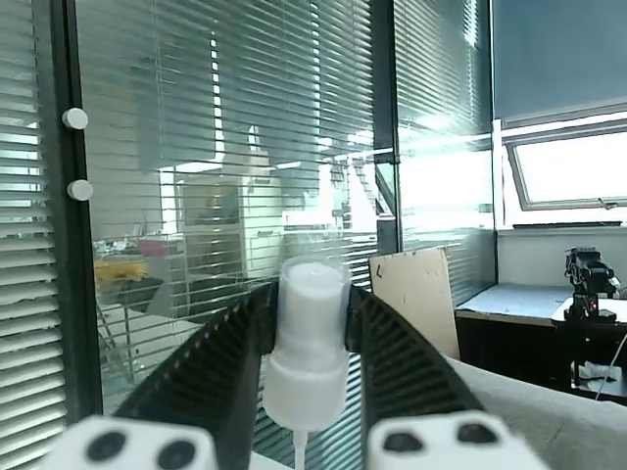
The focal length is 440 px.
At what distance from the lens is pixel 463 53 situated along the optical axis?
204.4 cm

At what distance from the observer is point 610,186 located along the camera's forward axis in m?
2.02

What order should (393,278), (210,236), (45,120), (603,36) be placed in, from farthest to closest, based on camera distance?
(603,36) > (393,278) > (210,236) > (45,120)

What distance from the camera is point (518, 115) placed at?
7.508 ft

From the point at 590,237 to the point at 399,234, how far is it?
3.486 ft

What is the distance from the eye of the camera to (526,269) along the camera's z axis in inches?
86.89

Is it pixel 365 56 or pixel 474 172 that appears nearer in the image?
pixel 365 56

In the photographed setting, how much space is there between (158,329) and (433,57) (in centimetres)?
153.2

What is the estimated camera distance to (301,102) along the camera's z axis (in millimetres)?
1190

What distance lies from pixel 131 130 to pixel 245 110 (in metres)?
0.30

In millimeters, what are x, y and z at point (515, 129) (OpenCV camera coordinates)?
(999, -546, 2289)

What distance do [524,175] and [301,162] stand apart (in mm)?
1526

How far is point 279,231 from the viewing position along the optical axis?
110.8 centimetres

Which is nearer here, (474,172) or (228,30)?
(228,30)

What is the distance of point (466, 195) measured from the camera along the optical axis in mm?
2030

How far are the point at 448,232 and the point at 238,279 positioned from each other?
1.15 metres

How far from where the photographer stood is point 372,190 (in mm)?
1446

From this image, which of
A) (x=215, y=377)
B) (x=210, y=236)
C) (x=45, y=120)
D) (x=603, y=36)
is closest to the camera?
(x=215, y=377)

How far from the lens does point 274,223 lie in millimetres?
1093

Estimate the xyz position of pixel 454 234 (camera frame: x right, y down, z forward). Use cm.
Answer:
(57.2, -0.4, 191.8)

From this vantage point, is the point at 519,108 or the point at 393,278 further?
the point at 519,108

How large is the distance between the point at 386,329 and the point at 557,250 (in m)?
2.29

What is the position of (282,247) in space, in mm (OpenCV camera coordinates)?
(-100, 30, 1113)
